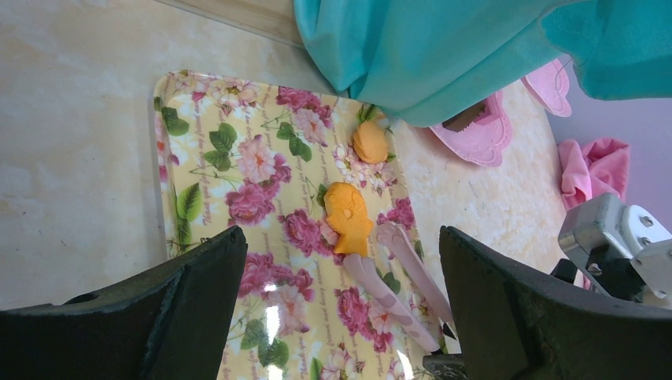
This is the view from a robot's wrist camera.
Please determine whether the floral tray at <255, 150> exceeds 300 mm in straight-line distance from the gripper's fingertips. True or false?

False.

If you had to move the teal cloth at <421, 55> by hand to line it up with the gripper, which sideways direction in the image would you move it?

left

Relative to the orange snack at <349, 221>, how far left/right, up/down and forward/back is the teal cloth at <421, 55>, using the camera's directions? (Unit: mm)

right by 47, up by 114, back by 47

